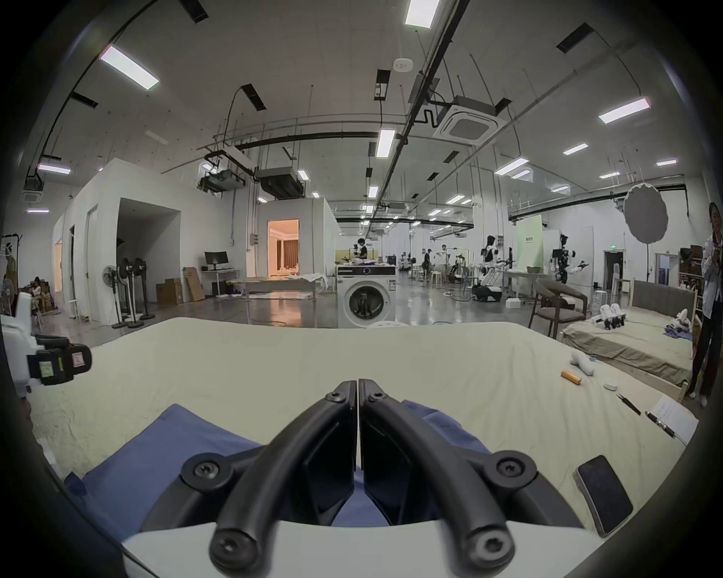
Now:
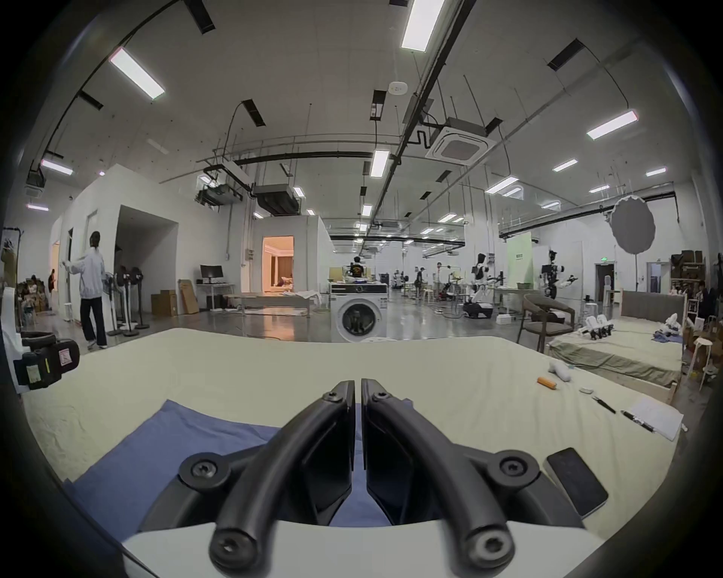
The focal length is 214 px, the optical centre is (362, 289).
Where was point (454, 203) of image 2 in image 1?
[462, 184]
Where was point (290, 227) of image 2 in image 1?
[295, 211]
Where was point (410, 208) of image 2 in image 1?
[417, 189]
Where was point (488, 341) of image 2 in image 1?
[504, 329]
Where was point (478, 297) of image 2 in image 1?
[487, 280]
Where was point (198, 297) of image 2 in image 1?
[203, 284]
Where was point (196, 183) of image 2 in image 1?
[198, 171]
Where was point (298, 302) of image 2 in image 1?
[303, 286]
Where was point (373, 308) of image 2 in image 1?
[381, 291]
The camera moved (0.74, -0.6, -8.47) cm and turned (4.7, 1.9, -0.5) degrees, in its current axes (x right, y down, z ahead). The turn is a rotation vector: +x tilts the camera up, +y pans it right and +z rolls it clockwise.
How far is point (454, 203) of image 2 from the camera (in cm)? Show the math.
Match in image 1: (462, 184)
Lens distortion: too large to triangulate
Depth: about 827.3 cm
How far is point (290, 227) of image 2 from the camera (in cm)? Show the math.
Match in image 1: (295, 211)
Lens distortion: small
Without the rotation = (295, 211) rotated by (-4.7, -1.9, 0.5) degrees = (290, 229)
Disparity in y = 229 - 227 = 2 px, too small to triangulate
Depth: about 691.5 cm
